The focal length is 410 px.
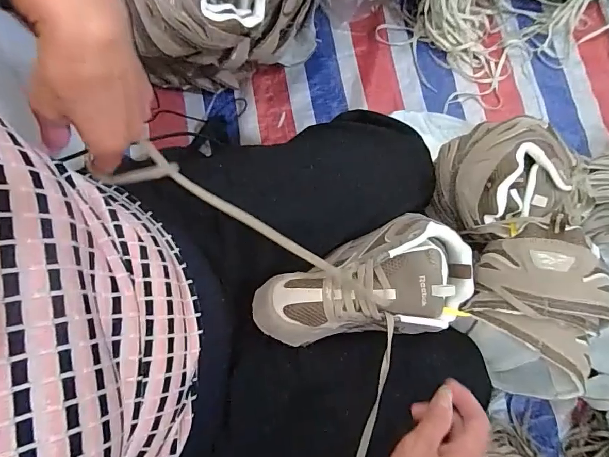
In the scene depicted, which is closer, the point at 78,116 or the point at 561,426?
the point at 78,116

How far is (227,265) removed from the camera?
46.1cm

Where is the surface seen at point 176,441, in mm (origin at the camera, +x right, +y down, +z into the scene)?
(-106, 178, 346)

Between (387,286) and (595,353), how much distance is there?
495 mm

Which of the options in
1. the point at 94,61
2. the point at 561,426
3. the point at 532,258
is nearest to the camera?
the point at 94,61

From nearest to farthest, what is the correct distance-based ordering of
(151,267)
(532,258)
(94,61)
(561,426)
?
(94,61), (151,267), (532,258), (561,426)

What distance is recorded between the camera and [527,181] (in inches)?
16.59

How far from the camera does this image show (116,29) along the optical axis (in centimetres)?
27.5

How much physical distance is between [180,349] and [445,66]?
78.5cm

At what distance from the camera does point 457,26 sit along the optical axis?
82.8 cm

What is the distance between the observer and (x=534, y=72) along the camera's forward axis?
83.8 centimetres

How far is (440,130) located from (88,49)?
62.8 centimetres

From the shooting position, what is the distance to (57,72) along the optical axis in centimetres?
26.8

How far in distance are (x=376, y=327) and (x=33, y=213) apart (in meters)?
0.332

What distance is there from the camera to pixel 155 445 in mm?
318

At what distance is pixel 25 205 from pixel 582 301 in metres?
0.455

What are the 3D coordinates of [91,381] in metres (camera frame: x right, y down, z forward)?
(-0.116, 0.083, 0.229)

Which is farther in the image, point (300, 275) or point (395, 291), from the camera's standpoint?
point (300, 275)

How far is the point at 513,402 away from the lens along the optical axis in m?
0.717

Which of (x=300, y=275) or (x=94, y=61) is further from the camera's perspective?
(x=300, y=275)

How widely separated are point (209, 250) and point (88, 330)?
0.218 metres

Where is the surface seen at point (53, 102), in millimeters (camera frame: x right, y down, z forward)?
(-167, -84, 283)

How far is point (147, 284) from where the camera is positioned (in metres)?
0.320
